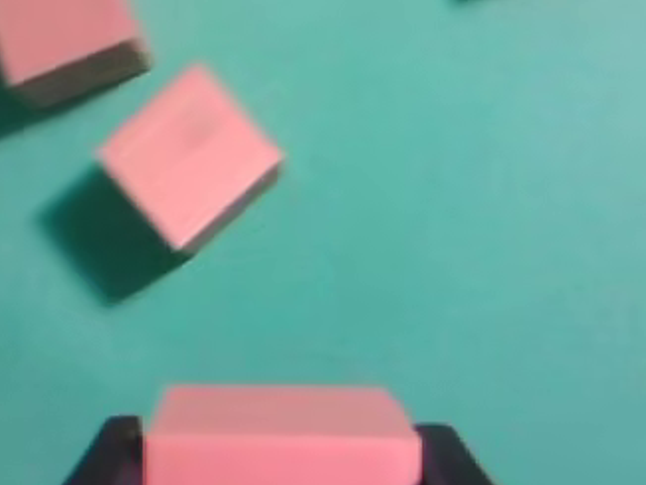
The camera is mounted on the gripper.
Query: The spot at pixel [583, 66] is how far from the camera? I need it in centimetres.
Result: 24.4
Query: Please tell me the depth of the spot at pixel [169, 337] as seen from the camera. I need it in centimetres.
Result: 24.0
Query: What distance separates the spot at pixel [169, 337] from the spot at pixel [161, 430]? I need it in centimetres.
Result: 13.6
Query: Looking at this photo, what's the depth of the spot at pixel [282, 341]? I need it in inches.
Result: 9.5
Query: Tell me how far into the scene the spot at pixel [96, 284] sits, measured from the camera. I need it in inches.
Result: 9.5
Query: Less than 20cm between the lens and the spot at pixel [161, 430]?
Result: Yes.
